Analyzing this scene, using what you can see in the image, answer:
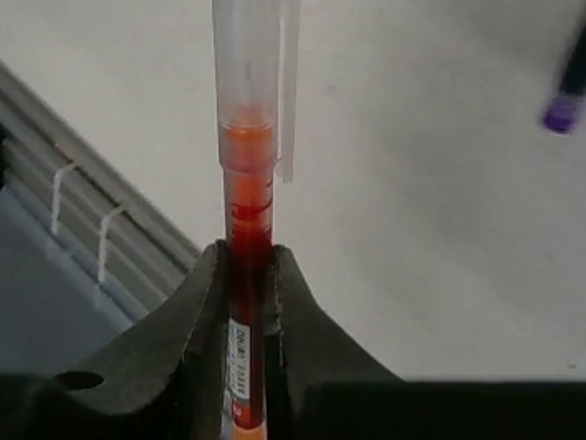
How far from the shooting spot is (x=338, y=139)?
0.817 feet

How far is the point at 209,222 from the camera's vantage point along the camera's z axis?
328mm

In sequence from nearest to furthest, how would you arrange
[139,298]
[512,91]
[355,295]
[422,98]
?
[512,91] < [422,98] < [355,295] < [139,298]

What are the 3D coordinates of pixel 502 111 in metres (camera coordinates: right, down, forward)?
(0.065, -0.034, 0.202)

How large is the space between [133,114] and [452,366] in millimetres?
195

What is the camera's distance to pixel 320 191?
0.269 m

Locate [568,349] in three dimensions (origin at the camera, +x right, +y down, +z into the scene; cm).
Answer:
(9.5, 4.5, 22.8)

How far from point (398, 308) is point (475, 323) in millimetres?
34

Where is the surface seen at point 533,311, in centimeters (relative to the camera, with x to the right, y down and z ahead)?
(8.4, 3.2, 23.0)

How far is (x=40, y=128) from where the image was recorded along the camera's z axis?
41.0 centimetres

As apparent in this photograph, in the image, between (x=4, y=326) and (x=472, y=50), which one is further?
(x=4, y=326)

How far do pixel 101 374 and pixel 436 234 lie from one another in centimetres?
18.1

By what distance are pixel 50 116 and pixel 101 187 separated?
2.09 inches

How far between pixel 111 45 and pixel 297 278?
232 mm

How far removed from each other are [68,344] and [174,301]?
46.2cm

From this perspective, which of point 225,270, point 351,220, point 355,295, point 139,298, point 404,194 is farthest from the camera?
point 139,298

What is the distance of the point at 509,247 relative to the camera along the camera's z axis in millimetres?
224

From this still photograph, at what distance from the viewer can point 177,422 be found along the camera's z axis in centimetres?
7.6

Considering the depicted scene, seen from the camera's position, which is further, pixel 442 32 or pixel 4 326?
pixel 4 326

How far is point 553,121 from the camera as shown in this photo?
0.187 metres

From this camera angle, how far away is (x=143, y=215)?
0.380 metres

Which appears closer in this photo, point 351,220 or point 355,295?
point 351,220

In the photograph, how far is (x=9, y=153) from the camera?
1.472 ft
